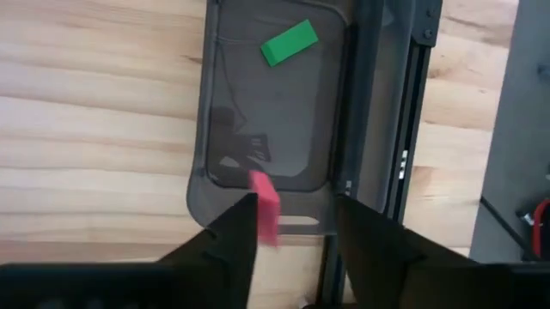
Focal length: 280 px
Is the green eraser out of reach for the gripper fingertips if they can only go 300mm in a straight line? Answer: nope
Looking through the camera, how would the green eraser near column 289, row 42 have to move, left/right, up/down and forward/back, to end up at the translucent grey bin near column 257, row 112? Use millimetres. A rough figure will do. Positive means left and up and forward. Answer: [28, -61, 4]
